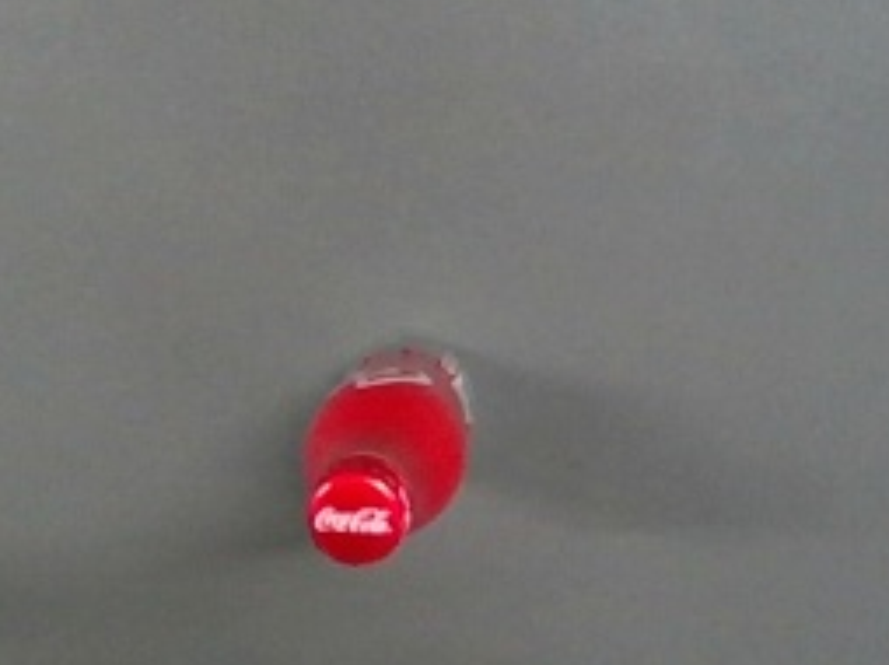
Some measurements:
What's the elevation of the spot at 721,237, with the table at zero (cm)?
0.0 centimetres
